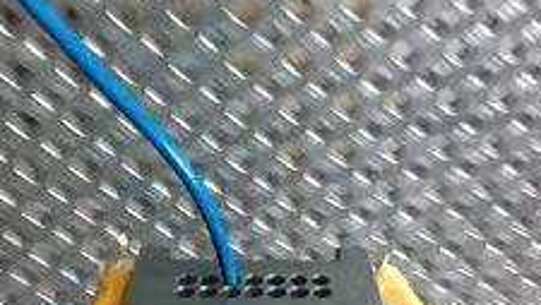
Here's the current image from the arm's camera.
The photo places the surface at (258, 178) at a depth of 0.287 m.
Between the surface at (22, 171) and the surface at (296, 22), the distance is 0.118 m.
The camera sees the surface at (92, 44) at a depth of 0.254 m.
